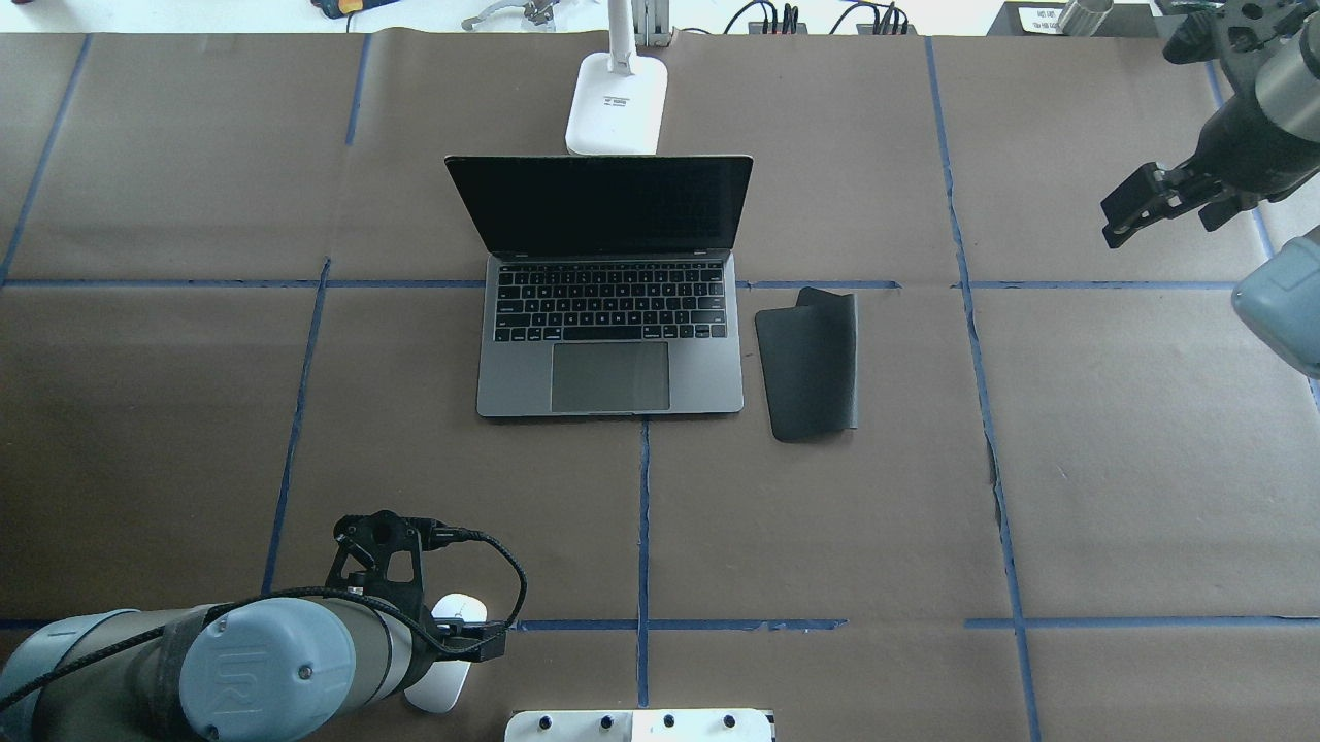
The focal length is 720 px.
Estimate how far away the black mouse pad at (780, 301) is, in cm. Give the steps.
Physical size ~ 7.1 cm
Edges: (755, 314), (804, 288)
Size in pixels = sqrt((804 - 755)**2 + (314 - 288)**2) = 55 px
Depth = focal length * physical size / size in pixels = 720 * 7.1 / 55 = 92.9 cm
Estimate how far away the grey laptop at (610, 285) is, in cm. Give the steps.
Physical size ~ 31.1 cm
Edges: (484, 285), (735, 285)
Size in pixels = 735 - 484 = 251 px
Depth = focal length * physical size / size in pixels = 720 * 31.1 / 251 = 89.2 cm
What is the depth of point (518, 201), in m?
0.916
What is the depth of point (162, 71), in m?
1.012
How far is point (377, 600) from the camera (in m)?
0.512
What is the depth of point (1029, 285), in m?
0.900
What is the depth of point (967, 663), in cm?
74.5
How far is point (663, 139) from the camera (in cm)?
97.6
